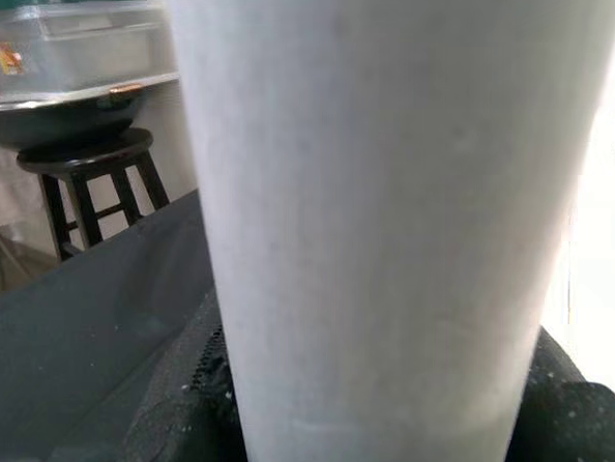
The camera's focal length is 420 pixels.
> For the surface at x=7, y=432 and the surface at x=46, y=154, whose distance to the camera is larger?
the surface at x=46, y=154
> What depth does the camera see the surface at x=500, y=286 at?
48 mm
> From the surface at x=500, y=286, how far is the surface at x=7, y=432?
260 mm
